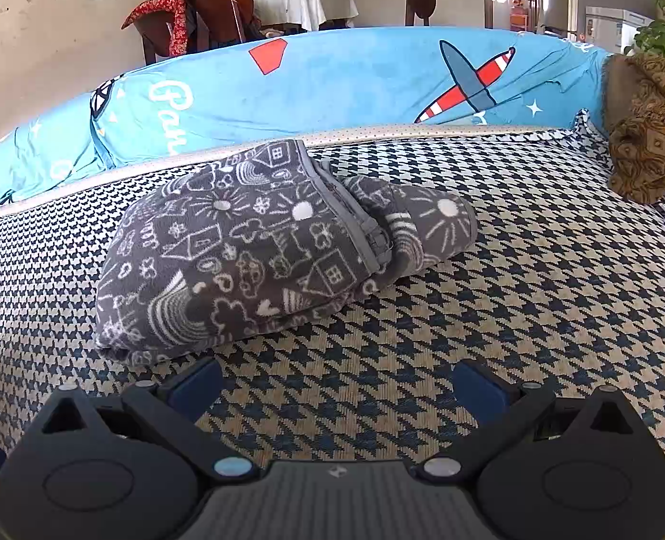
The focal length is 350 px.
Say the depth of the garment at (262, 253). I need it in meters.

Roughly 0.241m.

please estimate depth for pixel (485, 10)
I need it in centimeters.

Roughly 283.3cm.

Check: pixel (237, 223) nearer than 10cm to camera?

No.

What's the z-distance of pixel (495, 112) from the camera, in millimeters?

Roughly 481mm.

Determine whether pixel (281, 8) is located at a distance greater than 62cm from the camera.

Yes.

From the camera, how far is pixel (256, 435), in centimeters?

Roughly 20.2cm.

